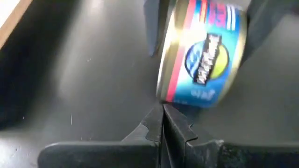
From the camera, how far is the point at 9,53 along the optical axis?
0.672 feet

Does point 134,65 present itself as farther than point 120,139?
Yes

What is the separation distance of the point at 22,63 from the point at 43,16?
86 mm

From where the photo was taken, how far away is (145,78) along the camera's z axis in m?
0.165

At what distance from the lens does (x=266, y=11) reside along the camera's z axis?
0.264 ft

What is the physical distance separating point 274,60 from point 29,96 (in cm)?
27.3

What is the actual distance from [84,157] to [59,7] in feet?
0.927

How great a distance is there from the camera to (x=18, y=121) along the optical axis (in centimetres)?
15.8

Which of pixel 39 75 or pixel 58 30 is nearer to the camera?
pixel 39 75

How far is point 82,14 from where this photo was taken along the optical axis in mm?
226

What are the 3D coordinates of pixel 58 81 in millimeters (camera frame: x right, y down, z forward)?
(-107, -4, 175)

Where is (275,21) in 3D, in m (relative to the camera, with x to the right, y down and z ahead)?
(0.067, -0.035, 0.080)

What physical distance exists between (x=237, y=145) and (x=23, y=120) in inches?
7.84

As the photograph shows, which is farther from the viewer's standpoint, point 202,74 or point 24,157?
point 24,157

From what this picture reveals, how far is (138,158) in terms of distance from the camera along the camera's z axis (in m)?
0.034

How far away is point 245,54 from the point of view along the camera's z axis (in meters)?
0.089

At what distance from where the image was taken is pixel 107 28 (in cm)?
20.7
